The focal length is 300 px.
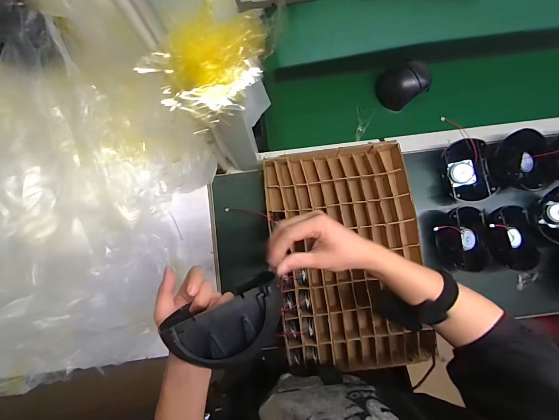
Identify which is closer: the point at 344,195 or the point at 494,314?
the point at 494,314

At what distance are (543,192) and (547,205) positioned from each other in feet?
0.108

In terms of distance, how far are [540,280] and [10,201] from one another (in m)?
1.072

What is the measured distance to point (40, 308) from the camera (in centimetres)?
53.8

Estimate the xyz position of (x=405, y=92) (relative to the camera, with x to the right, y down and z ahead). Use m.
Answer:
(0.297, -0.275, 0.690)

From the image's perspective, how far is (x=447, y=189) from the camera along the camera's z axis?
0.679m

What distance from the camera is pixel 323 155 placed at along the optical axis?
648mm

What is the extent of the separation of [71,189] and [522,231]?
2.950ft

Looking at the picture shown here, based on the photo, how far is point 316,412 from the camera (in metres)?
0.366

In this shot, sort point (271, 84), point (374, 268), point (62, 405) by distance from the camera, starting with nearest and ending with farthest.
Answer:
1. point (374, 268)
2. point (271, 84)
3. point (62, 405)

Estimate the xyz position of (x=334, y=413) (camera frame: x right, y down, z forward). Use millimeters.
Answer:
(66, 241, 361)

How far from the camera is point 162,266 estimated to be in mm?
582

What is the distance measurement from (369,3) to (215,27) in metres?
0.628

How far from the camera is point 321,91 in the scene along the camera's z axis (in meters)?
0.782

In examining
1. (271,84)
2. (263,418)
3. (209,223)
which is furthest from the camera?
(271,84)

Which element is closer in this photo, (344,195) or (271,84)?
(344,195)

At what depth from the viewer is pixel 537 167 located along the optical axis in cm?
67.9

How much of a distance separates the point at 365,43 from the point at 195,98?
64.6 centimetres

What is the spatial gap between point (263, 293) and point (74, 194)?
451mm

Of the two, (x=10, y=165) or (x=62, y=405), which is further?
(x=62, y=405)

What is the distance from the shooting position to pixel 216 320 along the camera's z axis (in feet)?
1.004

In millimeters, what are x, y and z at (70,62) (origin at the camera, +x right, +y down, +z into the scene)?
(-374, -264, 522)

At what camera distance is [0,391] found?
62.3cm
